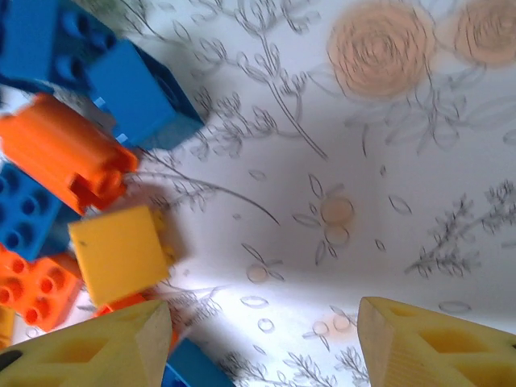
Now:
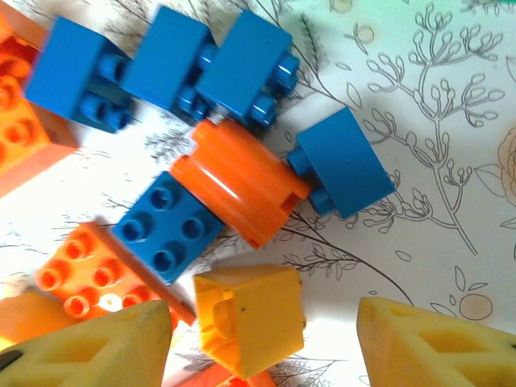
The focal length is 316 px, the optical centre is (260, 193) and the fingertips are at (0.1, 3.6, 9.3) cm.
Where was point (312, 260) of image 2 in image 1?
[175, 196]
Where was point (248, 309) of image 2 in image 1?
[91, 245]
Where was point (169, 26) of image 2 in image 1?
out of view
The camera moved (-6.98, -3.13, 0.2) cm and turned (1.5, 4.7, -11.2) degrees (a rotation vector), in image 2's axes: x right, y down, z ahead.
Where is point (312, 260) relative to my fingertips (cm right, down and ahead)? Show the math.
Match in image 1: (175, 196)
Lens distortion: small
Without the rotation = (175, 196) rotated by (-1.5, -4.7, 11.2) degrees = (147, 185)
Parallax in x = 147 - 312 = -165 px
Pixels from centre = 147 - 260 = -113 px
Depth = (focal length × move right - pixels from centre × move ahead) / parallax = (316 × (-6.98) - (-113) × 0.2) / (-165) = (-2205.68 - (-22.6)) / (-165) = -2183.08 / (-165) = 13.2 cm
Right of the camera = (x - centre x) × depth / focal length = (312 - 260) × 13.2 / 316 = 2.2 cm
Down from the camera = (y - centre y) × depth / focal length = (260 - 193) × 13.2 / 316 = 2.8 cm
Offset = (right, down, depth) - fingertips = (2.2, 2.8, 13.2) - (0.1, 3.6, 9.3) = (2.1, -0.8, 3.9) cm
Between the fingers? no
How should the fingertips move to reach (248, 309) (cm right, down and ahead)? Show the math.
Match in image 1: (91, 245)
Lens distortion: small
Without the rotation = (91, 245) rotated by (-1.5, -4.7, 11.2) degrees = (47, 218)
Parallax in x = 47 - 248 = -201 px
Pixels from centre = 47 - 260 = -213 px
Depth = (focal length × move right - pixels from centre × move ahead) / parallax = (316 × (-6.98) - (-213) × 0.2) / (-201) = (-2205.68 - (-42.6)) / (-201) = -2163.08 / (-201) = 10.8 cm
Right of the camera = (x - centre x) × depth / focal length = (248 - 260) × 10.8 / 316 = -0.4 cm
Down from the camera = (y - centre y) × depth / focal length = (309 - 193) × 10.8 / 316 = 4.0 cm
Offset = (right, down, depth) - fingertips = (-0.4, 4.0, 10.8) - (0.1, 3.6, 9.3) = (-0.5, 0.4, 1.5) cm
Between the fingers? maybe
